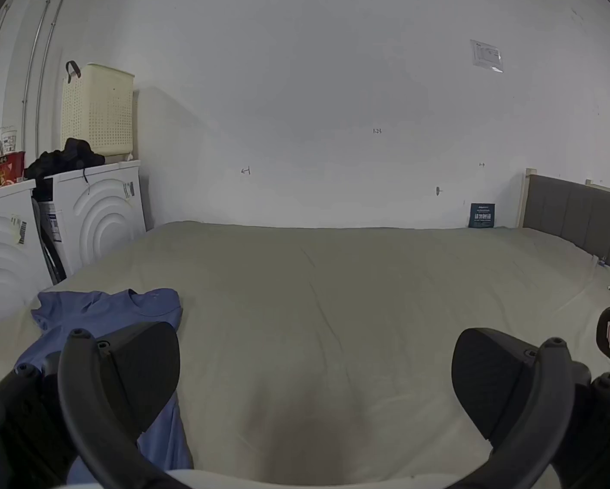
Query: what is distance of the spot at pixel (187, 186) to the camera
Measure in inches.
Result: Approximately 47.4 in
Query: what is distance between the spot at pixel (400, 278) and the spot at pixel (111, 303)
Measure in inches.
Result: Approximately 30.8 in
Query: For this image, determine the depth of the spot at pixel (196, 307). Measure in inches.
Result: Approximately 21.1 in
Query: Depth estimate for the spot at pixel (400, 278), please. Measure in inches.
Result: Approximately 26.1 in
